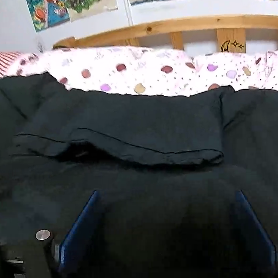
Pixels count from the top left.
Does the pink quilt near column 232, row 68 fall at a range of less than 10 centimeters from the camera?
no
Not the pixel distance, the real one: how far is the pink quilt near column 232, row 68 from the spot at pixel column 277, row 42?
67.9 centimeters
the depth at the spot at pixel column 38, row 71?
37.9 centimeters
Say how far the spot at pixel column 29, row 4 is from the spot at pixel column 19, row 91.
98.3 centimeters
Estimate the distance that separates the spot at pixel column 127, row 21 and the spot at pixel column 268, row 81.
78.3 centimeters
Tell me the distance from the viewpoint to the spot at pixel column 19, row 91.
26.6 centimeters
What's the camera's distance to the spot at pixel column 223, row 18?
68.0 centimeters
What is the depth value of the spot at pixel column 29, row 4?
85.4 centimeters
